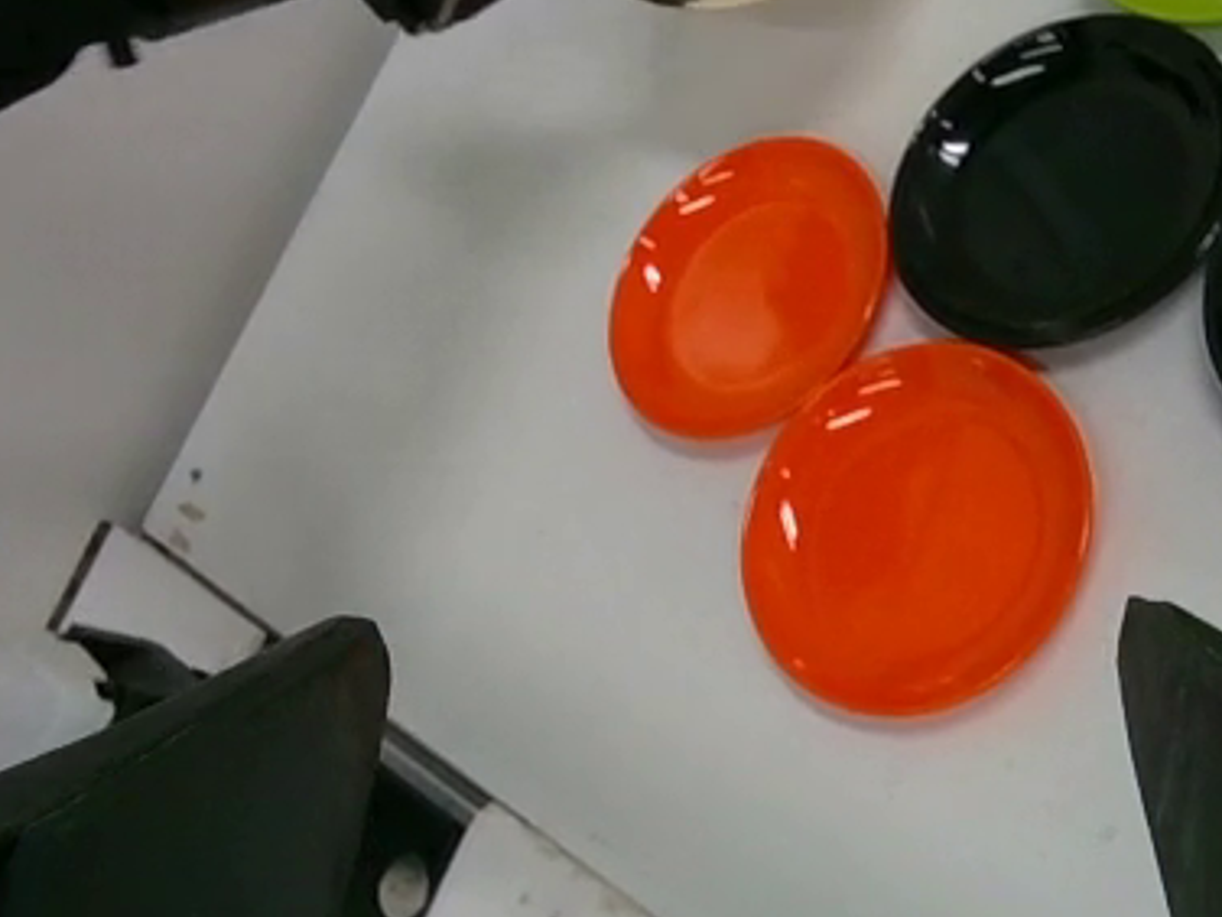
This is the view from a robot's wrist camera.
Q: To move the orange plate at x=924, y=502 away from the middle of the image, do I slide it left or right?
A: right
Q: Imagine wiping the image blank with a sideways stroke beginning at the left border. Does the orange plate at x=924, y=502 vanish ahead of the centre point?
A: no
